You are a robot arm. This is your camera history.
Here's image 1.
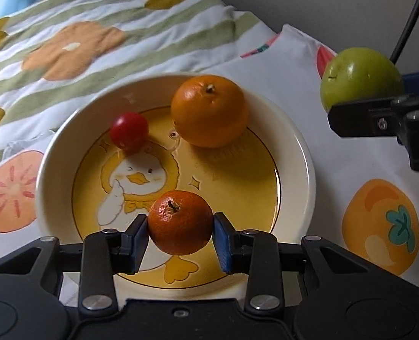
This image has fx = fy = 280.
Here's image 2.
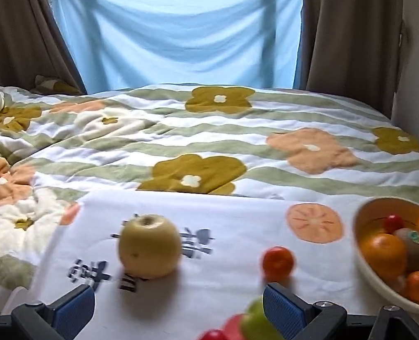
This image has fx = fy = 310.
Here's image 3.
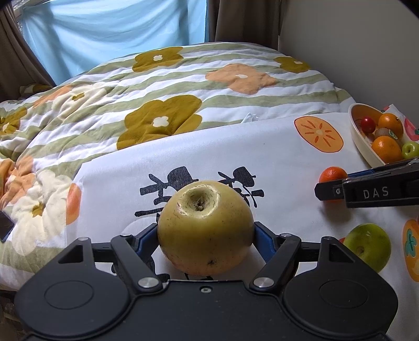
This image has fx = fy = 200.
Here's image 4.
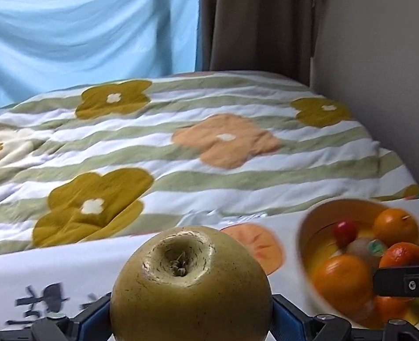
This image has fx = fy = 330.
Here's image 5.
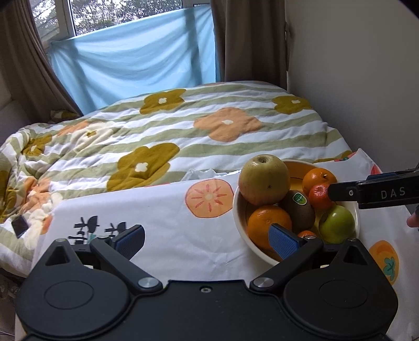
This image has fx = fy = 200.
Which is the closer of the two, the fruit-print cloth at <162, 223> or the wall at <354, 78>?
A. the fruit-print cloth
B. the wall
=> A
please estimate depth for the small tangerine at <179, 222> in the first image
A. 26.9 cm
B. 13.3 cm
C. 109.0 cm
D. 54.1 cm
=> B
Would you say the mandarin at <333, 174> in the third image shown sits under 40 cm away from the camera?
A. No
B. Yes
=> B
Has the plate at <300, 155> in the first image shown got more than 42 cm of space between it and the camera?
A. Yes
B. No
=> B
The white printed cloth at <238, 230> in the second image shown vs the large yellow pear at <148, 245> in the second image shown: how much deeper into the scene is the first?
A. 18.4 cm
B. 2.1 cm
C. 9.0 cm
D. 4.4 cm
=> C
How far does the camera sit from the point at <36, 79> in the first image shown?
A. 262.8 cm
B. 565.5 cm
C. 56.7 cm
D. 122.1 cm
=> C
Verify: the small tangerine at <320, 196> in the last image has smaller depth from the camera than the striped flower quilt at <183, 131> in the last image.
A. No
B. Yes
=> B
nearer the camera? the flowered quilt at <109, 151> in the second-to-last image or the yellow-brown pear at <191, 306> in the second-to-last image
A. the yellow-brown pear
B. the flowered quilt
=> A
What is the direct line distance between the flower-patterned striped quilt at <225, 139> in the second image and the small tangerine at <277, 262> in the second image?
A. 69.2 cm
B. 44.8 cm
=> A
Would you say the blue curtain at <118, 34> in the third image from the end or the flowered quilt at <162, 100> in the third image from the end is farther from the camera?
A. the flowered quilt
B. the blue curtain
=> B
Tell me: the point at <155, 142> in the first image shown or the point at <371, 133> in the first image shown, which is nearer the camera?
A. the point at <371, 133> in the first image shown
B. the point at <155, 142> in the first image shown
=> A
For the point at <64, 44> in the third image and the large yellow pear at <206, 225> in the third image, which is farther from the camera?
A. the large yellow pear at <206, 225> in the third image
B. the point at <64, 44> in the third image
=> B
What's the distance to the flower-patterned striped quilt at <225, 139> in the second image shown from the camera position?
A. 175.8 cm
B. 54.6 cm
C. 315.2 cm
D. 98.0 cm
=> D
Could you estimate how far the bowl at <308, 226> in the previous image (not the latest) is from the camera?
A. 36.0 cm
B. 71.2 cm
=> A
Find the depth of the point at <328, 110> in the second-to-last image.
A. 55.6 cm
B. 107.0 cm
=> B
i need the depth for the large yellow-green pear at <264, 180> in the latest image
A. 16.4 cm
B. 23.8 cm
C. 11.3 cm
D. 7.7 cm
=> B
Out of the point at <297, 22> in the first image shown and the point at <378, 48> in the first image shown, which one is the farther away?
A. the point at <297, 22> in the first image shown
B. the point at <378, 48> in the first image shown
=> A
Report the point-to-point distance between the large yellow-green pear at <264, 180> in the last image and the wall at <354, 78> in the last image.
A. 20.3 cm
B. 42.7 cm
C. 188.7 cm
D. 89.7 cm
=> D
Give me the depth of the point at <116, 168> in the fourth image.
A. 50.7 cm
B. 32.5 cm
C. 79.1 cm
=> C
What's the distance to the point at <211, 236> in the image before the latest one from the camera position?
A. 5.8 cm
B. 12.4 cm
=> B
